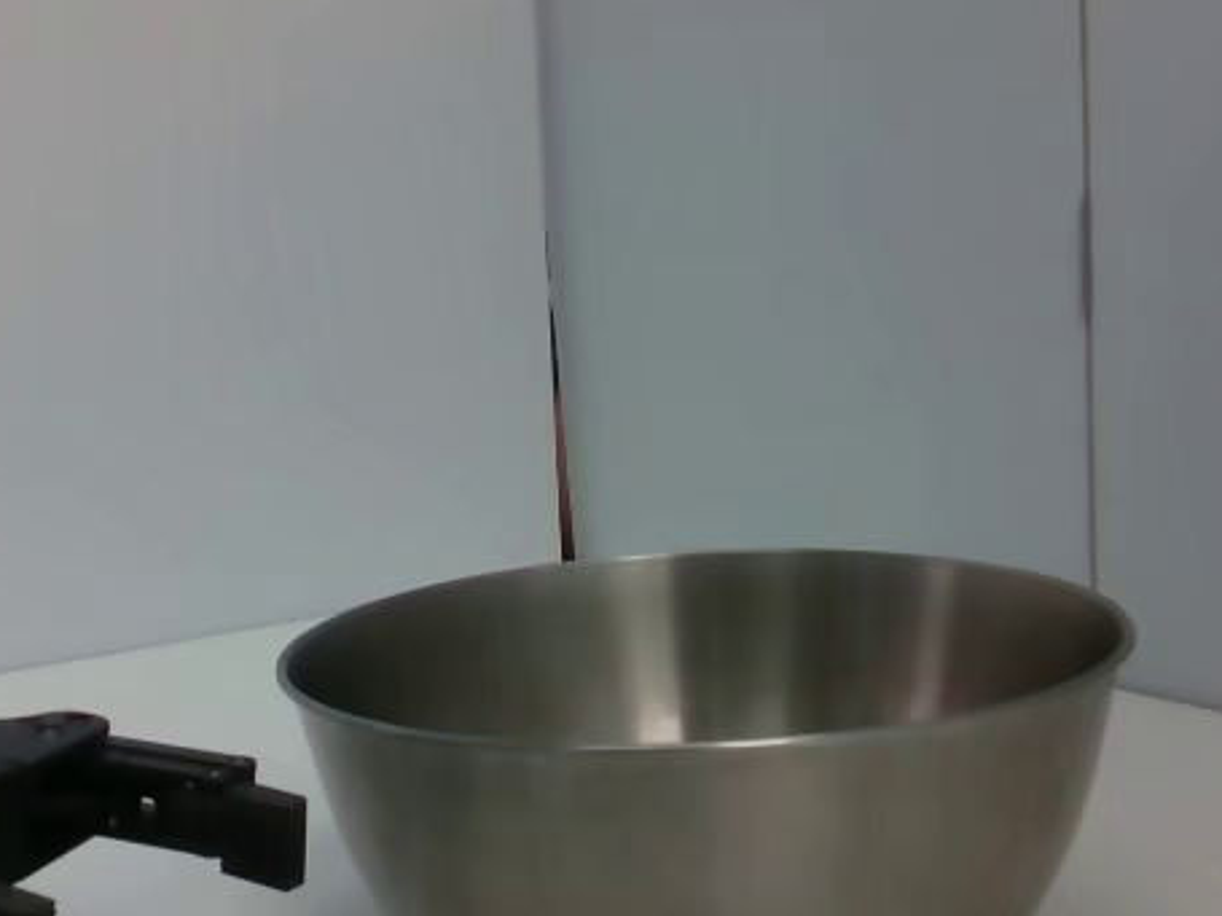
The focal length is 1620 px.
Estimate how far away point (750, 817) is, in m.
0.34
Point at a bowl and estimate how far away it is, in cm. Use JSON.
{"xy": [710, 788], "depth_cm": 33.2}
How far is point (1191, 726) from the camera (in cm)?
62.2
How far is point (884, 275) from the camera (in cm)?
74.6
